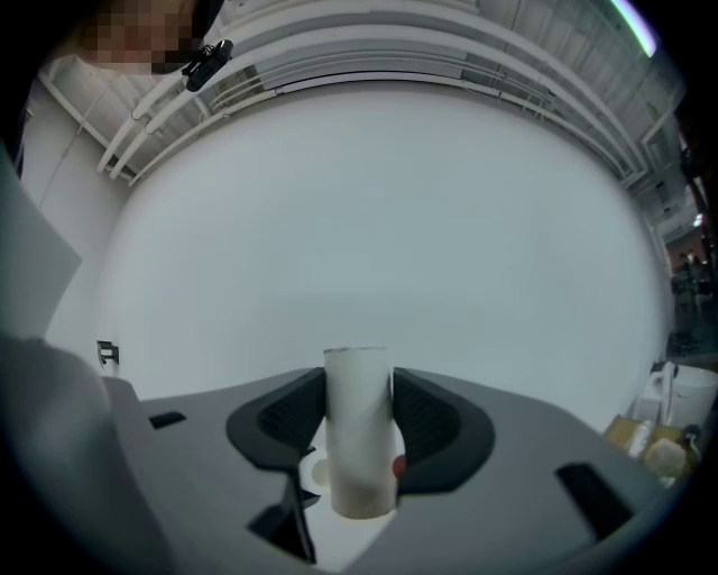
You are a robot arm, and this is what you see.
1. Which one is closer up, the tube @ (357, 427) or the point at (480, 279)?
The tube @ (357, 427) is nearer the lens.
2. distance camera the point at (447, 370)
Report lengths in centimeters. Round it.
Its depth is about 29 centimeters.
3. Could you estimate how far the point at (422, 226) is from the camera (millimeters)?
Depth: 367 millimeters.
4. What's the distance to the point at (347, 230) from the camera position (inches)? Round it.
Looks like 15 inches.
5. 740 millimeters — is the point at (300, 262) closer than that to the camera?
Yes.
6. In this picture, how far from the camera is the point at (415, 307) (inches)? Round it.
Maybe 13 inches.
